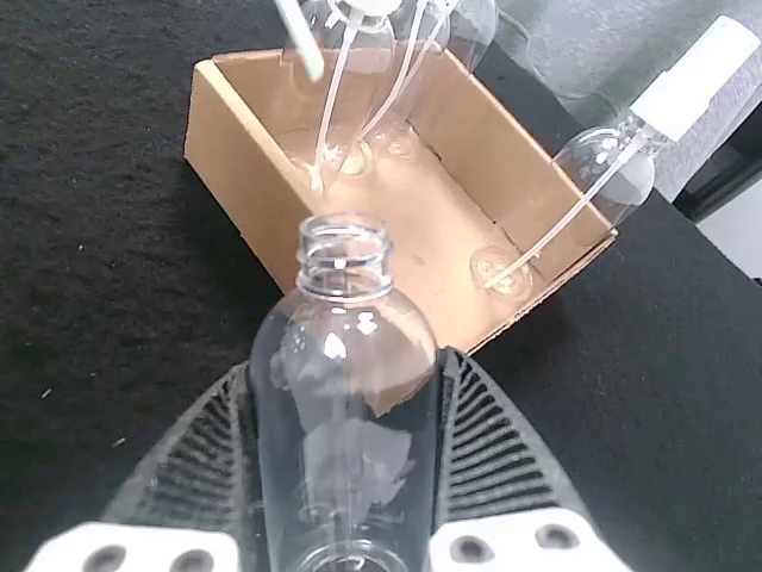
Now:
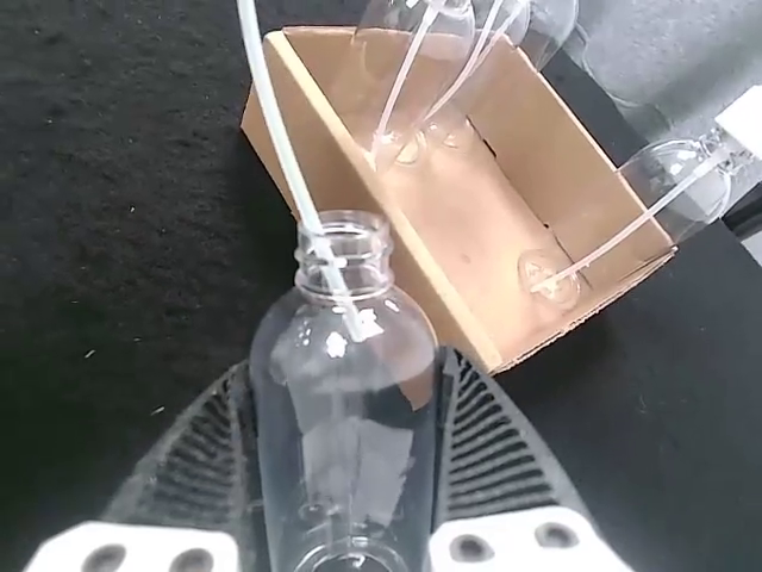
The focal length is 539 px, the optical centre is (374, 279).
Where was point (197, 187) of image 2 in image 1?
[144, 218]
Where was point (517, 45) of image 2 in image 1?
[447, 51]
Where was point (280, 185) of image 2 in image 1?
[227, 209]
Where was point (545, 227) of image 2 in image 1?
[494, 223]
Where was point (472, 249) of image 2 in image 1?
[424, 252]
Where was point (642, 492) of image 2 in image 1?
[608, 469]
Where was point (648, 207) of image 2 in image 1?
[583, 194]
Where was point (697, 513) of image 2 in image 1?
[664, 484]
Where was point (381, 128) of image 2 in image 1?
[320, 144]
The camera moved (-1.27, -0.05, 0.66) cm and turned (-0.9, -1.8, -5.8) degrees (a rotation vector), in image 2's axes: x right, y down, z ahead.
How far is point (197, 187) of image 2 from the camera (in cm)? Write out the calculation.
Match in image 1: (144, 218)
Lens distortion: small
With the camera's turn undone = (144, 218) rotated by (0.9, 1.8, 5.8) degrees = (171, 188)
Parallax in x = 171 − 197 = -26 px
Pixels from centre = 171 − 374 = -203 px
Depth = (focal length × move right − pixels from centre × move ahead) / parallax = (539 × (-1.27) − (-203) × 0.66) / (-26) = (-684.53 − (-133.98)) / (-26) = -550.55 / (-26) = 21.2 cm
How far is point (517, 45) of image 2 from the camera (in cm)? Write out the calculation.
Match in image 1: (447, 51)
Lens distortion: small
With the camera's turn undone = (447, 51) rotated by (0.9, 1.8, 5.8) degrees = (488, 49)
Parallax in x = 488 − 517 = -29 px
Pixels from centre = 488 − 374 = 114 px
Depth = (focal length × move right − pixels from centre × move ahead) / parallax = (539 × (-1.27) − 114 × 0.66) / (-29) = (-684.53 − 75.24) / (-29) = -759.77 / (-29) = 26.2 cm
